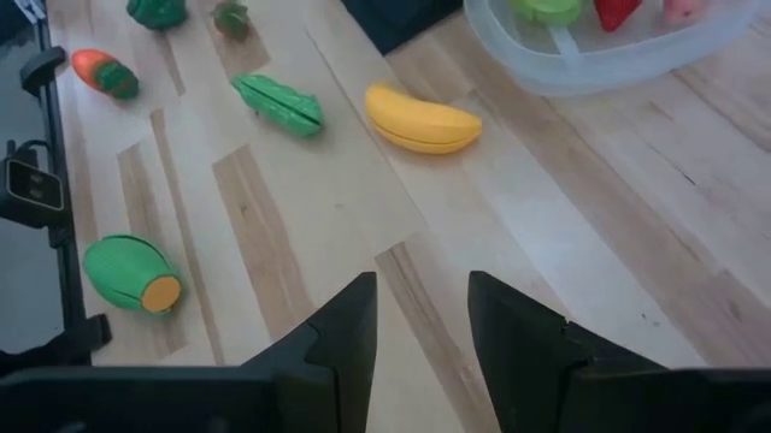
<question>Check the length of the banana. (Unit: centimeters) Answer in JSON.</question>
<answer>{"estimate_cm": 8.1}</answer>
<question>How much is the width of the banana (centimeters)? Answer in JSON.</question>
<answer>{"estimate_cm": 3.4}</answer>
